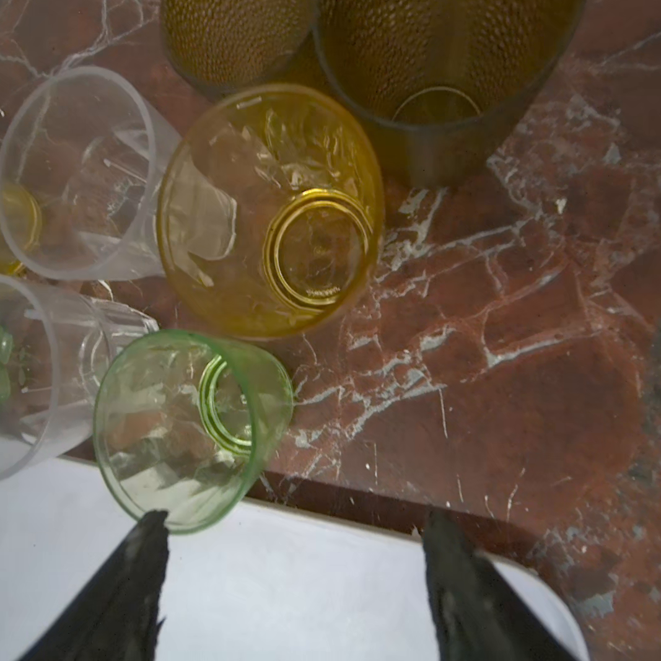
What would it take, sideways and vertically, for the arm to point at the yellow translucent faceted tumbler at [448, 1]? right 6.3 centimeters; up 11.1 centimeters
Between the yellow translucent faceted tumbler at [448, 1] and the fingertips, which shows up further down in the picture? the fingertips
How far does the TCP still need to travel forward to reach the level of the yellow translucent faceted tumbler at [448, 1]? 14.1 centimeters
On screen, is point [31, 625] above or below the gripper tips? below
